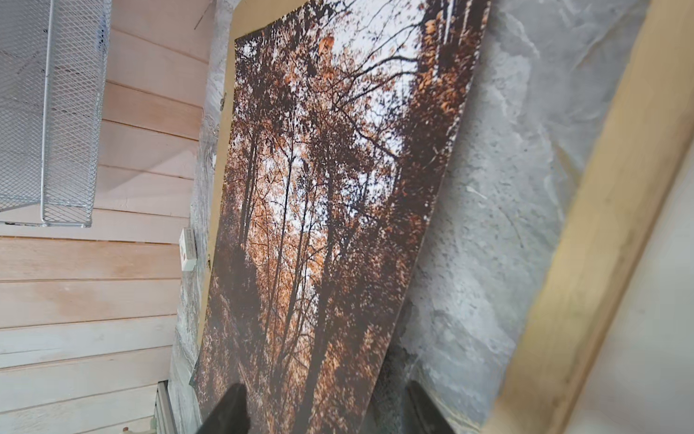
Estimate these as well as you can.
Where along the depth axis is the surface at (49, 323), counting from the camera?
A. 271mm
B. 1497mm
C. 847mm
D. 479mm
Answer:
D
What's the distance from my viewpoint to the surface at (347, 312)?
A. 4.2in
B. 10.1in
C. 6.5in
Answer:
C
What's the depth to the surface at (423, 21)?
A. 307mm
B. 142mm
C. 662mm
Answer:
B
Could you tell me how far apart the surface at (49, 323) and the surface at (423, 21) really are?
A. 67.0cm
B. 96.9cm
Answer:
A
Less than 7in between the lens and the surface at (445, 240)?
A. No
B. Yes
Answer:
B
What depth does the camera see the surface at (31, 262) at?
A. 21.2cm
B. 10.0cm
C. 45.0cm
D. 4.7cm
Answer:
C
